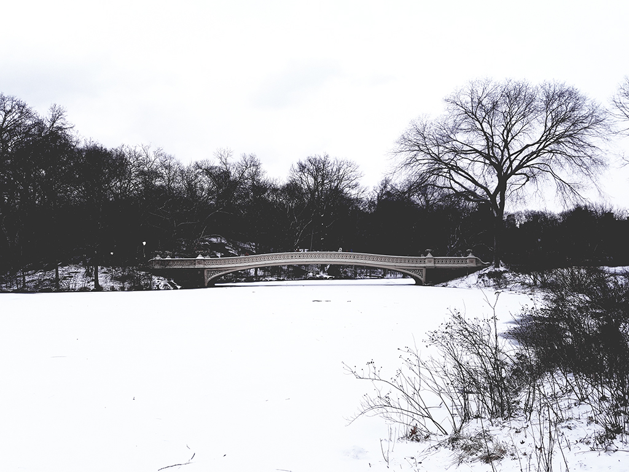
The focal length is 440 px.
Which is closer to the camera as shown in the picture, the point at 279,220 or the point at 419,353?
the point at 419,353

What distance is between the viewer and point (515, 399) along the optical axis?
4.59 metres

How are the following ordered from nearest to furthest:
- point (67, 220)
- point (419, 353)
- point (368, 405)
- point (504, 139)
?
point (368, 405)
point (419, 353)
point (504, 139)
point (67, 220)

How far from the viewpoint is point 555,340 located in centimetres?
502

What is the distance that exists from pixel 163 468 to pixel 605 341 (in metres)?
4.19

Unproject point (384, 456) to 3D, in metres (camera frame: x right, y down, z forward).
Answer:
(0.59, 1.87, 3.72)

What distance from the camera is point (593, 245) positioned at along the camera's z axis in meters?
31.2

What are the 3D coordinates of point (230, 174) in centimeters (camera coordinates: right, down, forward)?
(-941, -686, 4941)

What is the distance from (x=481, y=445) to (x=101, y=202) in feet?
111

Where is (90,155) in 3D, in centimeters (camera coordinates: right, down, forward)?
(-1660, -594, 3262)

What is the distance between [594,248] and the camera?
25859mm

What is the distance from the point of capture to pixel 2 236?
98.5 ft

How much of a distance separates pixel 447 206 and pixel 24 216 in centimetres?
2909

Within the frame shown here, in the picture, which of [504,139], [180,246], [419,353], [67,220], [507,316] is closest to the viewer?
[419,353]

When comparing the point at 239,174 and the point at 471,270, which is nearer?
the point at 471,270

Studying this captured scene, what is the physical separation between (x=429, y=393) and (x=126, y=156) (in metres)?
39.1

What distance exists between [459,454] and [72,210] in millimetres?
36333

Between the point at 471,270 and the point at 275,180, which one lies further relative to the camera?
the point at 275,180

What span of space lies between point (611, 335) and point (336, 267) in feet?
137

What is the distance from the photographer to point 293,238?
44.8 meters

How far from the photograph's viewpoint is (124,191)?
3550cm

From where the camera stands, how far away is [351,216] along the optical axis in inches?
2035

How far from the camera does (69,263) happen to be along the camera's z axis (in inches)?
1273
